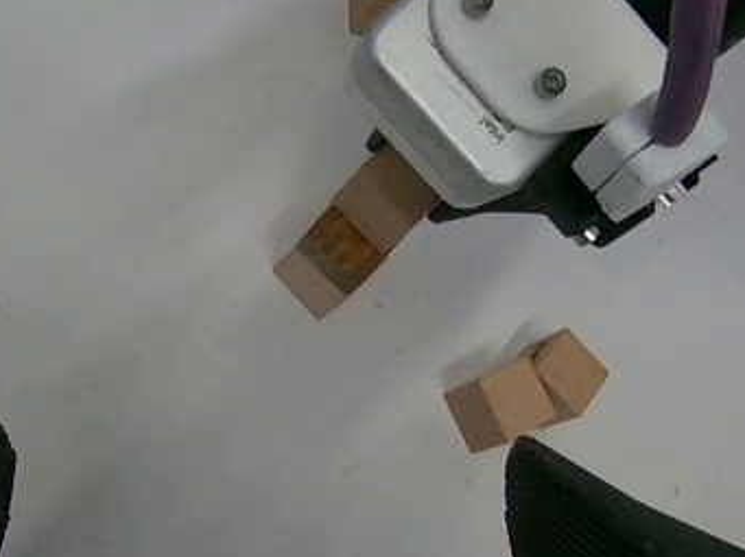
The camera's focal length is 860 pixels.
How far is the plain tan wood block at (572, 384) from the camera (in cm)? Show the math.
Actual size: about 3.8 cm
Edge pixels: (557, 332), (581, 414)
Size in pixels = sqrt((581 - 557)^2 + (414 - 332)^2) = 85 px
Depth = focal length * actual size / size in pixels = 860 * 3.8 / 85 = 38.4 cm
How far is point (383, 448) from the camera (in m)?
0.368
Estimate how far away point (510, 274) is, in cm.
42.0
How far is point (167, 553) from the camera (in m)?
0.323
